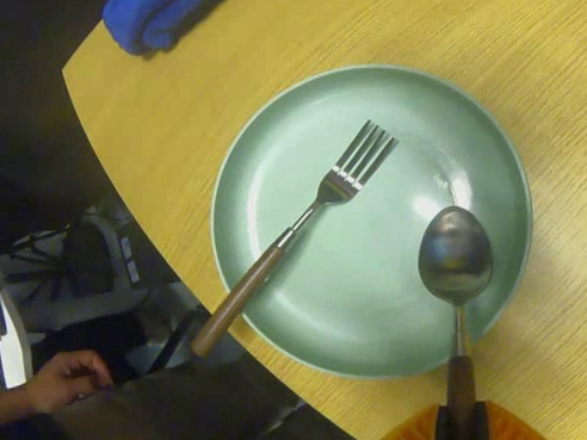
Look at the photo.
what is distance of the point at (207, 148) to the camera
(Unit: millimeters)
Along the camera's viewing axis, the point at (207, 148) is 327 mm out.

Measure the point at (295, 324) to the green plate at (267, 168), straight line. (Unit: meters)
The distance from the point at (295, 324) to the green plate at (267, 168) is 0.125 m.

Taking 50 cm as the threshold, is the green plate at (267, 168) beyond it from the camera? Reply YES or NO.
NO

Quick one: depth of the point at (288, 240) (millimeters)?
The estimated depth of the point at (288, 240) from the camera is 258 mm.

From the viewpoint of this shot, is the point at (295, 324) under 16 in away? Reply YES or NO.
YES

